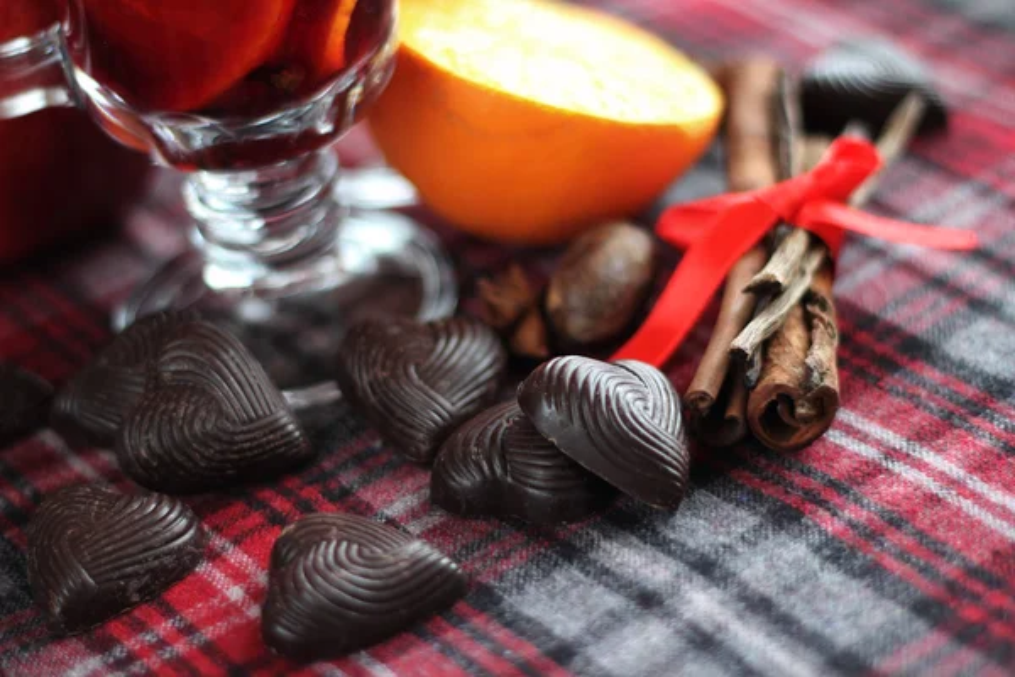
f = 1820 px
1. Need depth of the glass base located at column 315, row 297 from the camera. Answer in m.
around 0.371 meters
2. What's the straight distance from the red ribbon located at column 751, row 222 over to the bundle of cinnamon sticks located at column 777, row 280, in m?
around 0.021 meters
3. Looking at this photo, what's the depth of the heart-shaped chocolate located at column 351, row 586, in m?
around 0.291 meters
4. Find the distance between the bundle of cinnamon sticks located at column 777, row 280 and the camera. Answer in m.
around 0.324 meters
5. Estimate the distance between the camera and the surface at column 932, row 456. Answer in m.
around 0.318 meters
